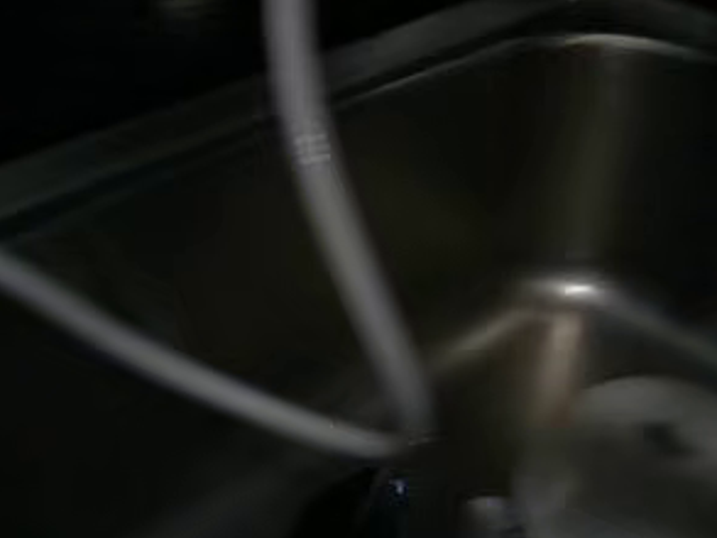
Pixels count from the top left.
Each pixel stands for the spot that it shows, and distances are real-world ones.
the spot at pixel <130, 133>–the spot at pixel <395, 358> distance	16.7 cm
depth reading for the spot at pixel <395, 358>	27.7 cm
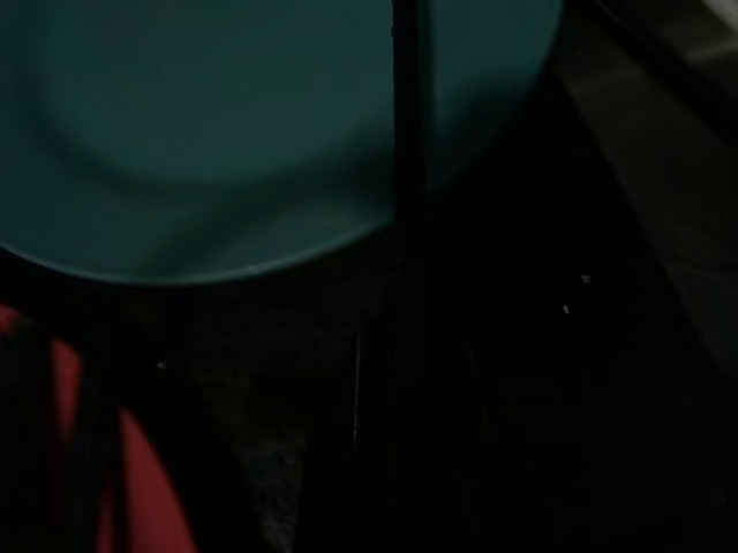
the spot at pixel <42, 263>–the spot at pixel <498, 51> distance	14.2 cm
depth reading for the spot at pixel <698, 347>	12.8 cm
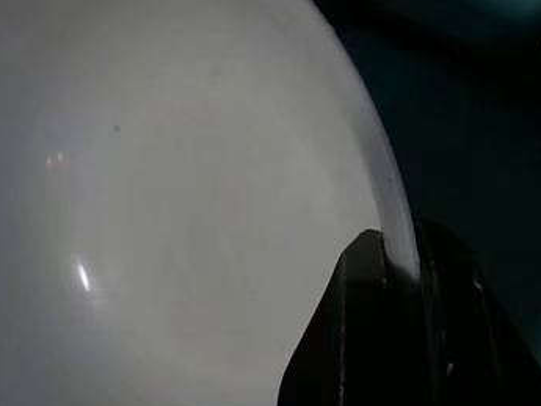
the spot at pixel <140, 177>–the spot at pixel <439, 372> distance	10.0 cm
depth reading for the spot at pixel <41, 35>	14.1 cm
